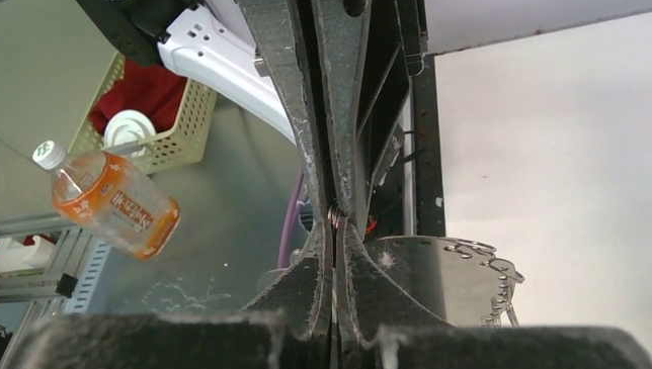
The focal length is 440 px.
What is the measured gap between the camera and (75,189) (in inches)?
20.60

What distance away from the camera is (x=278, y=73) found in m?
0.14

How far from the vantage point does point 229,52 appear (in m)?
0.43

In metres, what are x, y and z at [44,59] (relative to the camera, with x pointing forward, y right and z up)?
(1.196, -0.765, 0.341)

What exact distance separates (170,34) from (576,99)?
0.48 m

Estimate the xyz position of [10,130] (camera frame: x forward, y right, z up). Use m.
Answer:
(1.407, -1.003, 0.171)

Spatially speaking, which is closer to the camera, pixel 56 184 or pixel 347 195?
pixel 347 195

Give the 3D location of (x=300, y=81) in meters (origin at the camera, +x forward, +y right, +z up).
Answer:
(0.143, -0.008, 0.034)

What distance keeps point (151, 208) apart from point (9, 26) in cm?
87.9

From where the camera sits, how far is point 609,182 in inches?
18.02

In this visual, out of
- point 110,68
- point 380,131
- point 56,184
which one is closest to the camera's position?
point 380,131

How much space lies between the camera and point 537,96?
553 mm

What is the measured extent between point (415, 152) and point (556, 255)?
0.21 m

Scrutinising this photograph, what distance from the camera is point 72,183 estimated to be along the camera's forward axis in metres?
0.52

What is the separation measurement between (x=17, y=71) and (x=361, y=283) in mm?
1471

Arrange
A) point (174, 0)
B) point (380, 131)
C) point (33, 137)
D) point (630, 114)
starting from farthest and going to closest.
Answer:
point (33, 137), point (630, 114), point (174, 0), point (380, 131)

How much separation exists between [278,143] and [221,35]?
25.0 cm

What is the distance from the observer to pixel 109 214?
54.6 centimetres

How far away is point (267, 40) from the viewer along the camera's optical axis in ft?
0.46

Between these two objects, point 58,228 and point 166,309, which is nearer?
point 166,309

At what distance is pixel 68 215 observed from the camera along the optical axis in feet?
1.75

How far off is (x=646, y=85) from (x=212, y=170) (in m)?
0.60

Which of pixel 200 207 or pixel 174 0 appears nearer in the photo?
pixel 174 0
